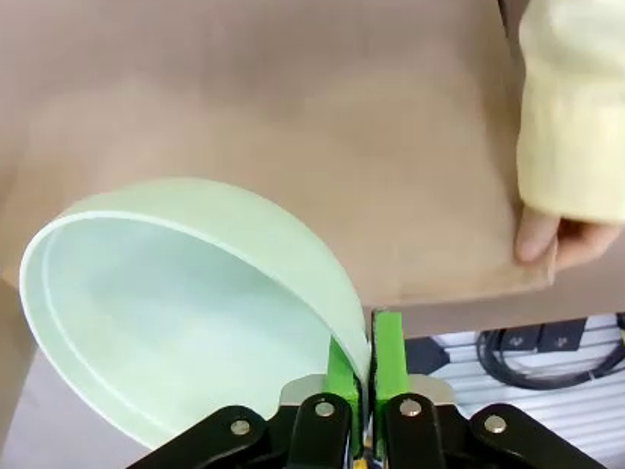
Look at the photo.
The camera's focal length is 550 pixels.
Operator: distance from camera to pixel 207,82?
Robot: 36.6 centimeters
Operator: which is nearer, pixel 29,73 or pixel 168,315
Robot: pixel 168,315
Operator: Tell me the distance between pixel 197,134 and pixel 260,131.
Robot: 4.5 centimeters
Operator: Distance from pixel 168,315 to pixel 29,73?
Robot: 31.0 centimeters
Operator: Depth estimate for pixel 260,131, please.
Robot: 36.3 centimeters
